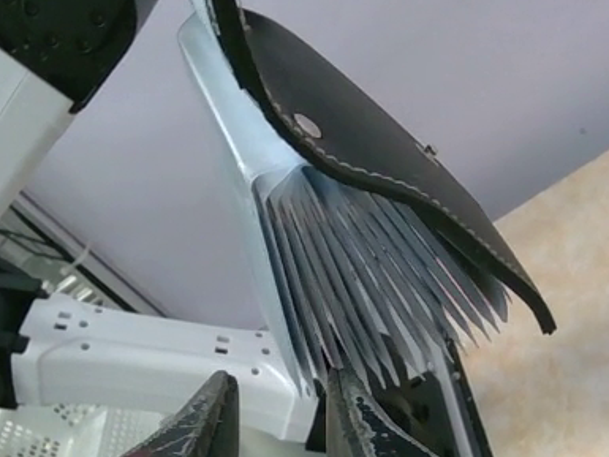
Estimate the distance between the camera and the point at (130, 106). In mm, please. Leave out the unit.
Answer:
686
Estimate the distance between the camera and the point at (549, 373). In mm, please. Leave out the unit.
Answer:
526
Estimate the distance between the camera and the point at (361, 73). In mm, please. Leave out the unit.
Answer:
682
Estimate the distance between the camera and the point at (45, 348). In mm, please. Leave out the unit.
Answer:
420
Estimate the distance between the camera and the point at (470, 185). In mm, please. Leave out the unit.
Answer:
747
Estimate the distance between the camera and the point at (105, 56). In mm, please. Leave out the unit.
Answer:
311
